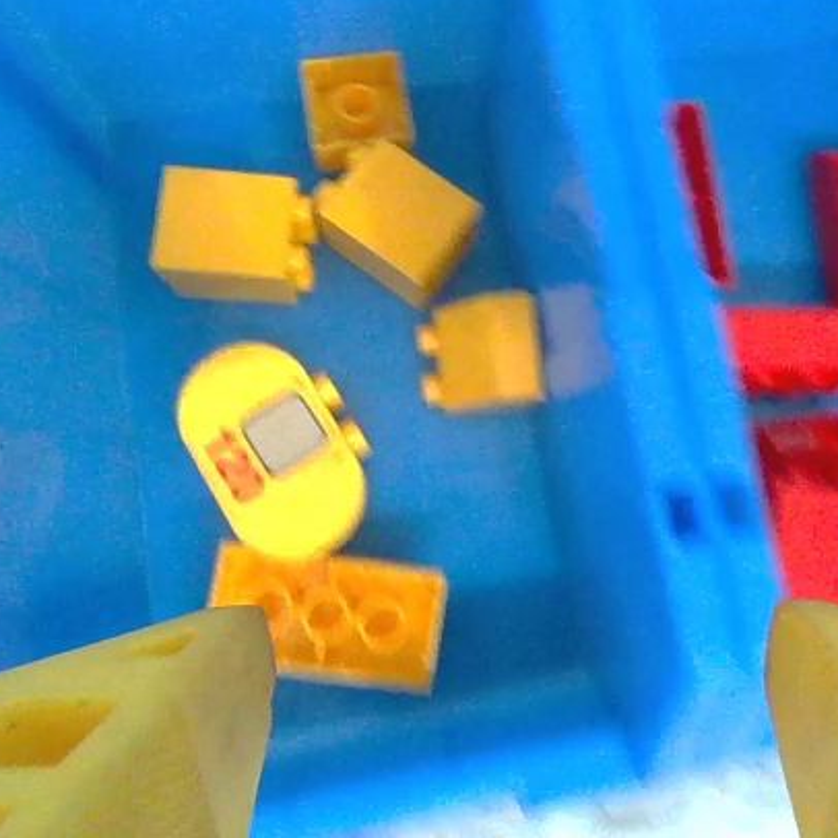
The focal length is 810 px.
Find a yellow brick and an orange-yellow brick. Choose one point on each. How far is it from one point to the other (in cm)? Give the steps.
Yellow brick: pixel (236, 230), depth ≈ 23.9 cm
Orange-yellow brick: pixel (356, 622), depth ≈ 22.6 cm
Offset in the image plane ≈ 11.8 cm
Depth offset = 23.9 - 22.6 = 1.3 cm
Straight-line distance = √(offset in the image plane² + depth offset²) = √(11.8² + 1.3²) = 11.9 cm
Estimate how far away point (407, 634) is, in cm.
22.6
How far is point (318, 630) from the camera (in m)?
0.224
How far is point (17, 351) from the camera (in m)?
0.190
